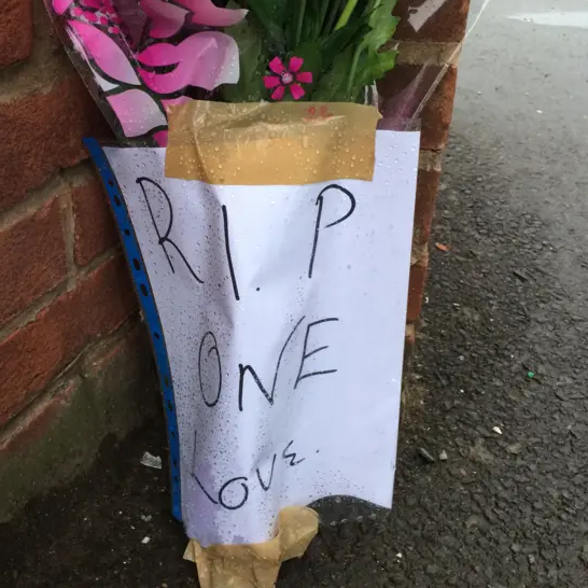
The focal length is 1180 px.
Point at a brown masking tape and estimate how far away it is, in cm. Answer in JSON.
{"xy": [270, 141], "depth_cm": 78.6}
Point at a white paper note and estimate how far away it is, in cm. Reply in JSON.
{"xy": [279, 332], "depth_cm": 83.1}
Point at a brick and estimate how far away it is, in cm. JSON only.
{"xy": [50, 344], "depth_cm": 92.4}
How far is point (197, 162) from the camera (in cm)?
78.9
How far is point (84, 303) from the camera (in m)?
0.950
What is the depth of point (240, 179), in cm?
78.2
